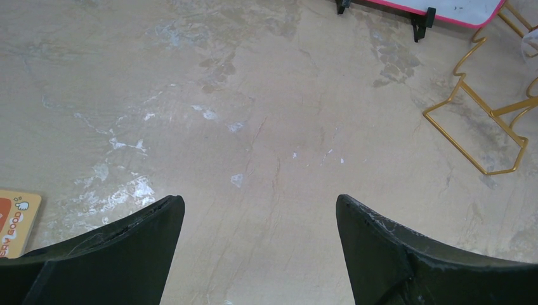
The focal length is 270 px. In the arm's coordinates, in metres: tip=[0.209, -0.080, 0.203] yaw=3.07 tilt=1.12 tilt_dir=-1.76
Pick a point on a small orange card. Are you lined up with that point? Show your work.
Small orange card: at (19, 203)
Where the gripper would land if lowered vertically: (226, 217)
Offset right in the picture ≈ -0.208 m
Offset up in the picture ≈ 0.009 m
Picture right, in the arm's axes = (cos(yaw), sin(yaw)) = (cos(3.07), sin(3.07)) = (-0.997, 0.072)
Picture up, in the arm's axes = (-sin(yaw), cos(yaw)) = (-0.072, -0.997)
Move = offset right × picture right + offset up × picture up = -0.208 × (-0.997, 0.072) + 0.009 × (-0.072, -0.997) = (0.207, -0.024) m
Target = tip + move = (0.209, -0.080) + (0.207, -0.024) = (0.416, -0.104) m
Distance to move = √(0.207² + (-0.024)²) = 0.208 m
Lined up (within 0.02 m)? 0.208 ≥ 0.02, so no
